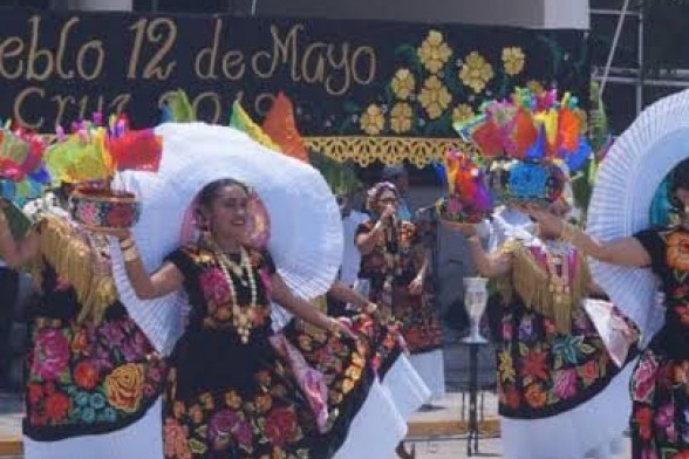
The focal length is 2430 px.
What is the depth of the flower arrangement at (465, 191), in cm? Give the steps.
Endpoints: (463, 152), (464, 222)
Real size ≈ 33.8 cm
Apparent size = √((464 - 463)² + (222 - 152)²) = 70 px
Distance from the camera = focal length · real size / apparent size = 2430 · 33.8 / 70 = 1173.3 cm
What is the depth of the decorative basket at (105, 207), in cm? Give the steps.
Endpoints: (72, 206), (139, 212)
Real size ≈ 26.1 cm
Apparent size = √((139 - 72)² + (212 - 206)²) = 67 px
Distance from the camera = focal length · real size / apparent size = 2430 · 26.1 / 67 = 946.6 cm
